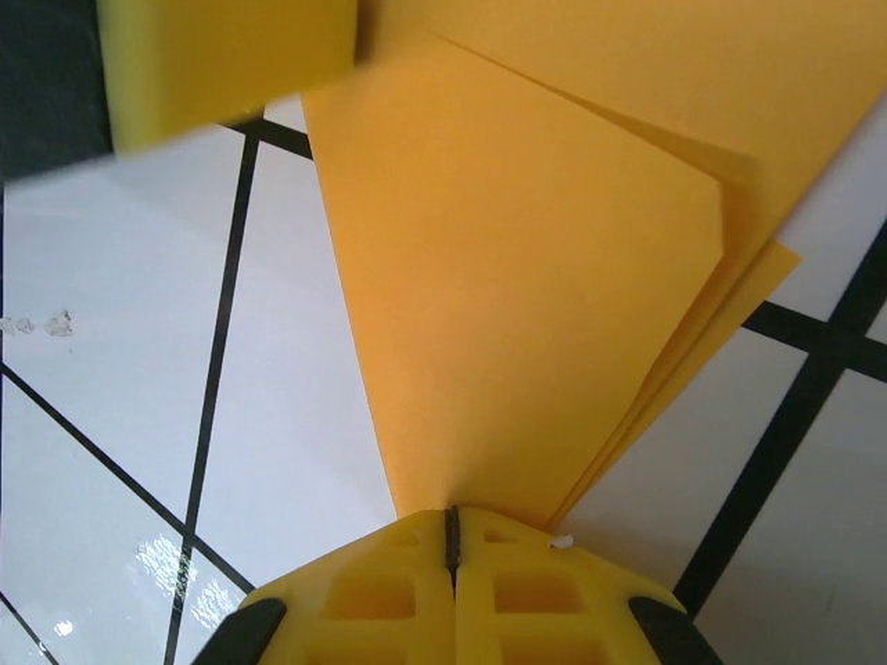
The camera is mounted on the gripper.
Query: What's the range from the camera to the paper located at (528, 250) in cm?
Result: 7.8
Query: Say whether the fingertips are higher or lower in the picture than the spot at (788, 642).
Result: higher
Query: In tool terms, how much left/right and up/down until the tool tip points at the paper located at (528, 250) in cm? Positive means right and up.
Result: (+1.0, +4.9)
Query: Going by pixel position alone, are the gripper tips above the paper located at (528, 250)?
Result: no
